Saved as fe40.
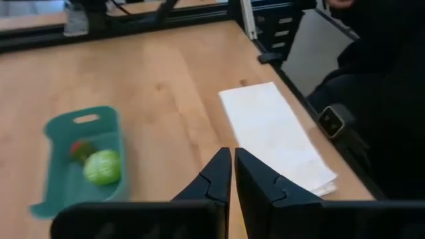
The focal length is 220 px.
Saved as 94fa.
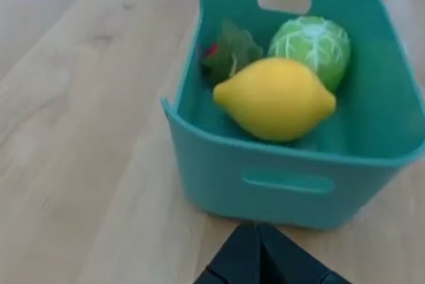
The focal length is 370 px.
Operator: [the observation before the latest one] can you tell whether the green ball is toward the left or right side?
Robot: left
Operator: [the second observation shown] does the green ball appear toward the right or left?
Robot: right
